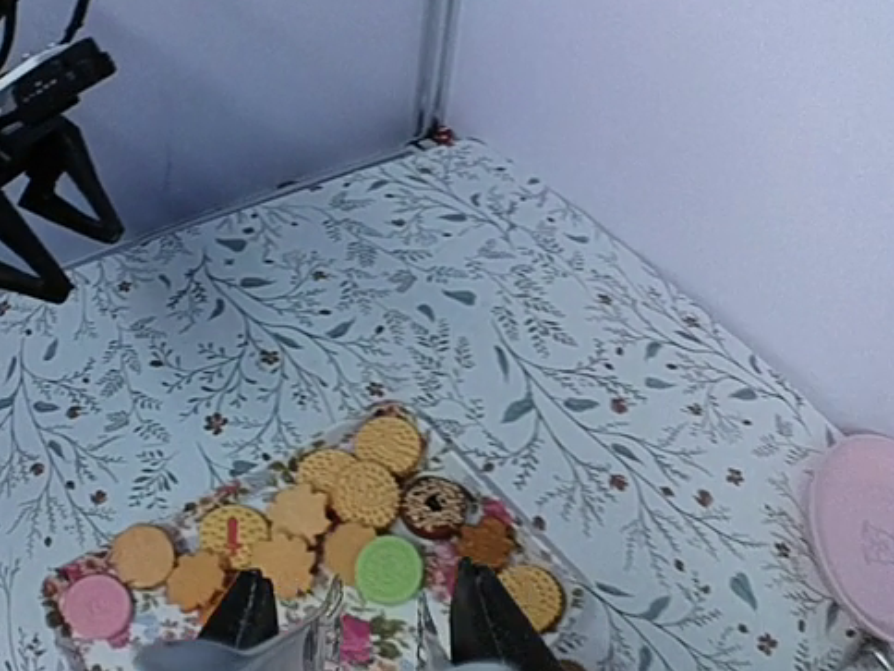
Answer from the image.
Would a gripper starting at the left edge of the image have less or more risk of hitting the pink cookie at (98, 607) than one at the right edge? Answer: More
Imagine wiping the image blank with a sideways stroke beginning at the left border. Does the pink cookie vanish ahead of the centre point? Answer: Yes
